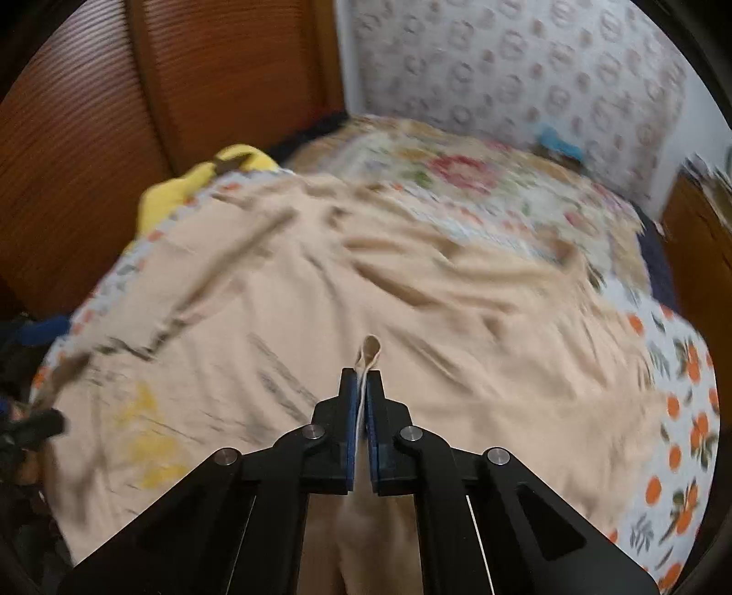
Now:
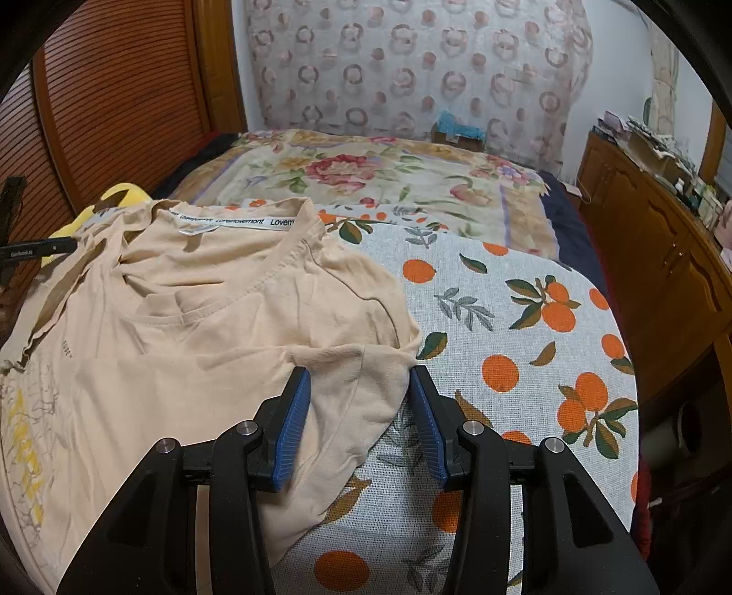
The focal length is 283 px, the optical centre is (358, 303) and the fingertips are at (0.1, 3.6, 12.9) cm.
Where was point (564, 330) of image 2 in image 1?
[696, 383]
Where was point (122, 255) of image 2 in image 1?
[342, 235]
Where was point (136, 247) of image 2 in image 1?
[357, 231]
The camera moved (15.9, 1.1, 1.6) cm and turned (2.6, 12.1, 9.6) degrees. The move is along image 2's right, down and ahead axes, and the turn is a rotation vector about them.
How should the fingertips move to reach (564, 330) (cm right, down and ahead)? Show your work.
In image 1: (696, 383)
Lens distortion: too large to triangulate
Estimated depth: about 14.2 cm
Right of the camera: about 12.9 cm
Down from the camera: about 1.7 cm
From the fingertips = (right, down, depth) - fingertips = (12.9, 1.7, 14.2) - (0.1, 3.6, 12.9) = (12.8, -1.9, 1.3) cm
Would closing now pinch that exact spot? no
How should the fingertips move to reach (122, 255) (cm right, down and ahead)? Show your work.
In image 1: (342, 235)
Lens distortion: too large to triangulate
Estimated depth: about 20.0 cm
Right of the camera: about -22.8 cm
Down from the camera: about -4.7 cm
From the fingertips = (right, down, depth) - fingertips = (-22.8, -4.7, 20.0) - (0.1, 3.6, 12.9) = (-22.9, -8.3, 7.1) cm
Would closing now pinch that exact spot? no
